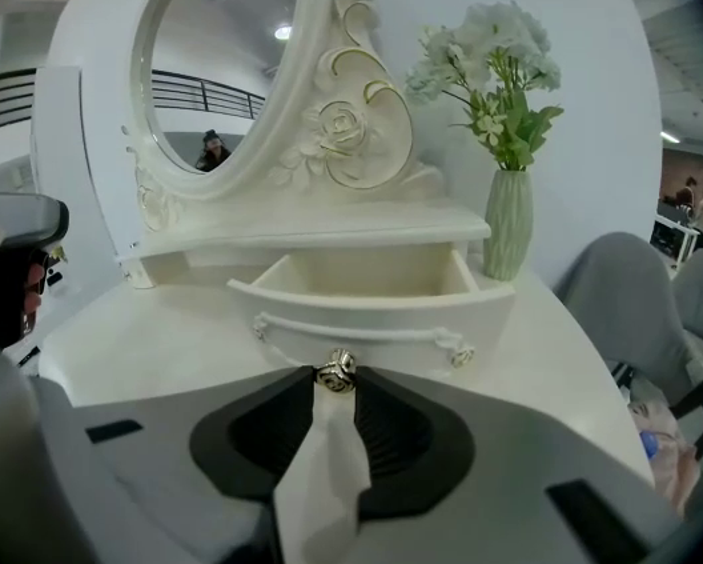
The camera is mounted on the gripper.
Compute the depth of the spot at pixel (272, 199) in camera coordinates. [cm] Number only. 27.3
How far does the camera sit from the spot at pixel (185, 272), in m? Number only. 0.335
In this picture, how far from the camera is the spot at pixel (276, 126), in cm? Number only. 20.7
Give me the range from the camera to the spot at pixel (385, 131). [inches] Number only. 7.7
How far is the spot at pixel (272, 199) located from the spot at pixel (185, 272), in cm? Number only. 25.3
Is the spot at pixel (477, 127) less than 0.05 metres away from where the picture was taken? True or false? false
